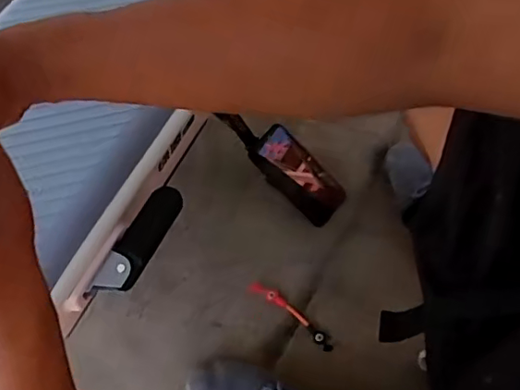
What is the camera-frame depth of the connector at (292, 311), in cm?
81.6
